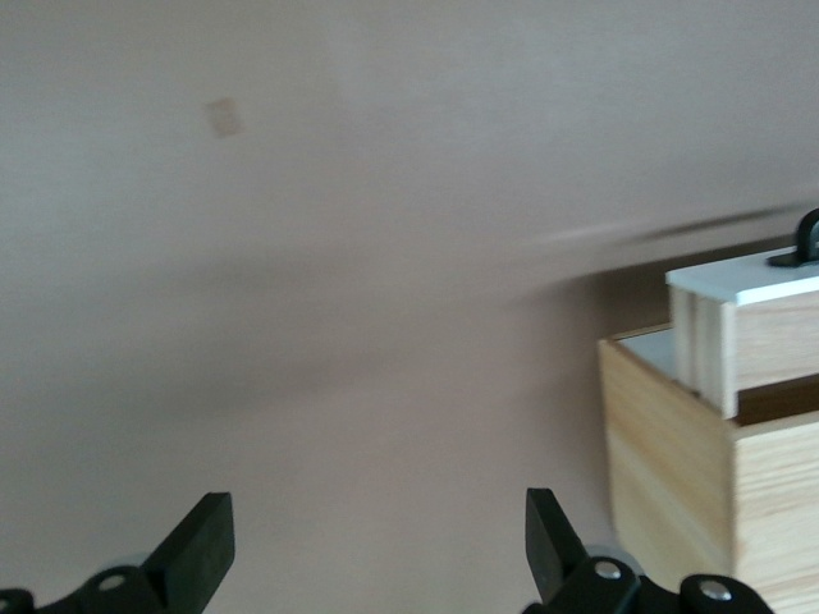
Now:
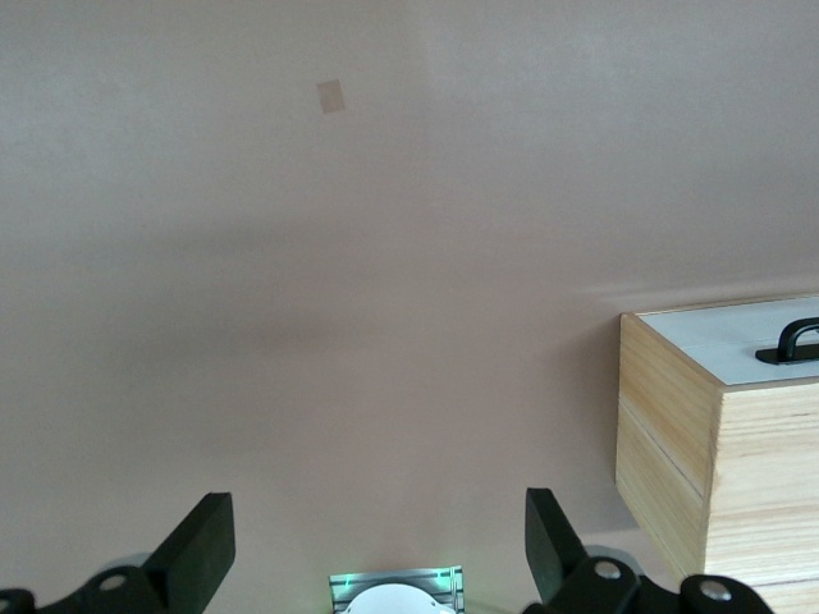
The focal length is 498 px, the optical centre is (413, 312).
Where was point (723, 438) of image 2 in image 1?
[742, 495]
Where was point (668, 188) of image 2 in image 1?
[635, 190]
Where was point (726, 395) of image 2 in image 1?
[739, 443]
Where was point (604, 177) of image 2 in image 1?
[560, 183]
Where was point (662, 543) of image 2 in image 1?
hidden
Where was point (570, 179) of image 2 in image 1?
[520, 190]
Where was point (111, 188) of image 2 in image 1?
out of view
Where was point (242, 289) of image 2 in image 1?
[146, 356]
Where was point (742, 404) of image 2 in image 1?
[761, 451]
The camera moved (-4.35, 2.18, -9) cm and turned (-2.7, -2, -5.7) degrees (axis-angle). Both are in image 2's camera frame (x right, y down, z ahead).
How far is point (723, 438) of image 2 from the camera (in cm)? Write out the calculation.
Match in image 1: (742, 495)
Lens distortion: small
Corrected for the turn = (742, 495) rotated by (2.7, 2, 5.7) degrees = (742, 505)
Parallax in y = 505 - 438 = 67 px
Pixels from centre = 505 - 312 = 193 px
Depth = (focal length * move down - pixels from centre * move ahead) / parallax = (498 * 2.18 - 193 * (-9)) / 67 = (1085.64 - (-1737)) / 67 = 2822.64 / 67 = 42.1 cm
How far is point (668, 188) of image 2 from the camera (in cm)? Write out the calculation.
Match in image 1: (635, 190)
Lens distortion: small
Corrected for the turn = (635, 190) rotated by (2.7, 2, 5.7) degrees = (672, 187)
Parallax in x = 672 - 668 = 4 px, too small to triangulate
Depth by eye: about 54.6 cm
